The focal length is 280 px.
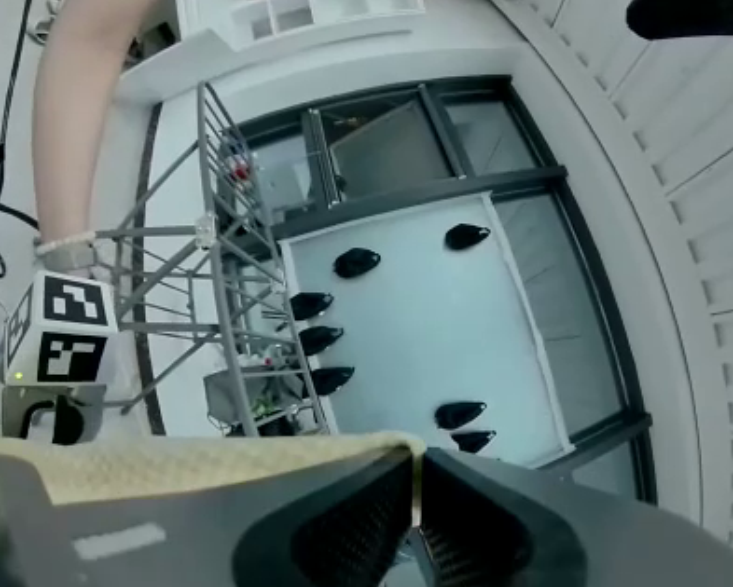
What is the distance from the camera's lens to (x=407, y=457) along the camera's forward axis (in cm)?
9.5

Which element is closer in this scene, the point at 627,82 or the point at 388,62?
the point at 627,82

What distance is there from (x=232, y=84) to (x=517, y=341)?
92.37 inches

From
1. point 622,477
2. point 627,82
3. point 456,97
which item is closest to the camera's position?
point 627,82

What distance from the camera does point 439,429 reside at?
1.326 metres

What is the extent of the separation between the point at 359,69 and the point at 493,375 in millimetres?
2046

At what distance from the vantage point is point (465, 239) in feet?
4.975

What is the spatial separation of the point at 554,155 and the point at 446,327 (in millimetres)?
1402

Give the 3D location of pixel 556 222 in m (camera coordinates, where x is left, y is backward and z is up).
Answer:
(-1.233, -1.581, 0.493)

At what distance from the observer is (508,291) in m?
1.444

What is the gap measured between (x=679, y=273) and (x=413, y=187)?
5.096 feet

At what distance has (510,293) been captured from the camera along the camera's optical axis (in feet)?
4.728

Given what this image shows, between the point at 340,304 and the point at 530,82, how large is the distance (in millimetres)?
2006

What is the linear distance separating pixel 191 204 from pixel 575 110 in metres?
2.289

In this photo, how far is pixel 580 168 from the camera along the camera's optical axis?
1.351 meters

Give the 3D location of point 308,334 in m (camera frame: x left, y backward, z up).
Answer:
(0.299, -1.455, -0.208)

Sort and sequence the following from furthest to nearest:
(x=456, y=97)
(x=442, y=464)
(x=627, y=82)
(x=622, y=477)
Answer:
(x=456, y=97) → (x=622, y=477) → (x=627, y=82) → (x=442, y=464)

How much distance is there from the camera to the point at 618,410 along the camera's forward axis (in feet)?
4.133

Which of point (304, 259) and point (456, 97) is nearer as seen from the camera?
point (304, 259)

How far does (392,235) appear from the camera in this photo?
5.214 ft

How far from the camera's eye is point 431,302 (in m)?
1.479

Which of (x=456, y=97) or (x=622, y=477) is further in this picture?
(x=456, y=97)

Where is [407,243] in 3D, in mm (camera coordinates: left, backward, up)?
(-225, -1570, 286)
